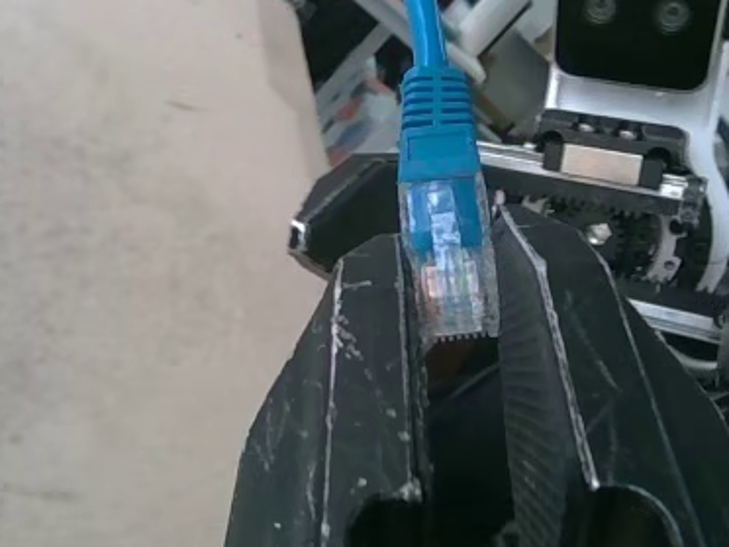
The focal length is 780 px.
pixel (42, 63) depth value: 32.2 centimeters
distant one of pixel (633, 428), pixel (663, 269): Pixel (663, 269)
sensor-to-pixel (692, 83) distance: 16.9 centimeters
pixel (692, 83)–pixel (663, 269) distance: 4.2 centimeters
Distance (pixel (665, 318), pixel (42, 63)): 27.2 centimeters
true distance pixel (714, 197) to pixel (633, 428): 13.3 centimeters
